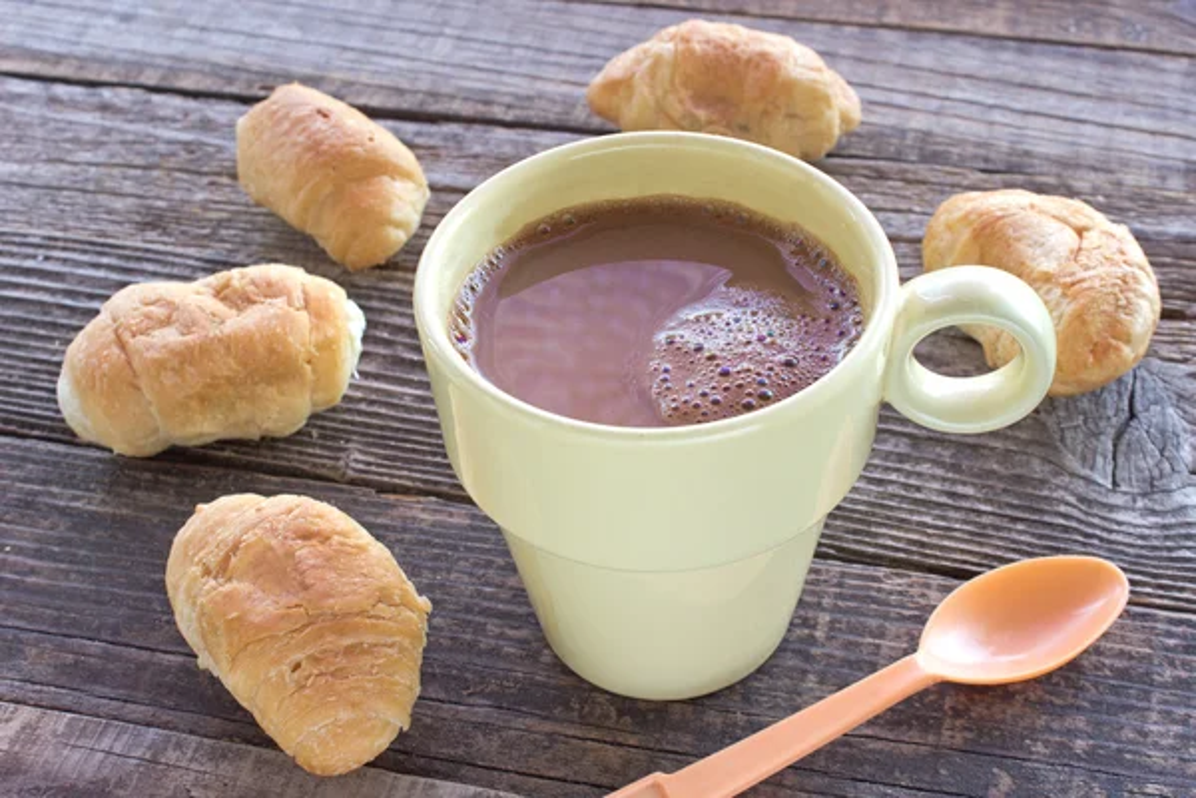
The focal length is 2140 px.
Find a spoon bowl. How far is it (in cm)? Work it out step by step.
Position in the image: (1023, 619)
Opposite edges: (917, 657), (1129, 581)
Size in pixels = sqrt((1129 - 917)**2 + (657 - 581)**2) = 225 px
True size ~ 4.1 cm
Distance from the camera = focal length * true size / size in pixels = 2140 * 4.1 / 225 = 39.0 cm
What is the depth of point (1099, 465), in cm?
43.1
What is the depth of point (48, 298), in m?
0.482
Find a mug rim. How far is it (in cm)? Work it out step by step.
Position in the image: (648, 433)
Opposite edges: (413, 290), (899, 282)
Size in pixels = sqrt((899 - 413)**2 + (290 - 282)**2) = 486 px
True size ~ 8.0 cm
Distance from the camera = focal length * true size / size in pixels = 2140 * 8.0 / 486 = 35.2 cm
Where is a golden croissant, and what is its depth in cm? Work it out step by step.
Position in the image: (210, 360)
Opposite edges: (58, 396), (361, 324)
Size in pixels = sqrt((361 - 58)**2 + (396 - 324)**2) = 311 px
True size ~ 6.3 cm
Distance from the camera = focal length * true size / size in pixels = 2140 * 6.3 / 311 = 43.4 cm
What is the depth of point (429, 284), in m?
0.360
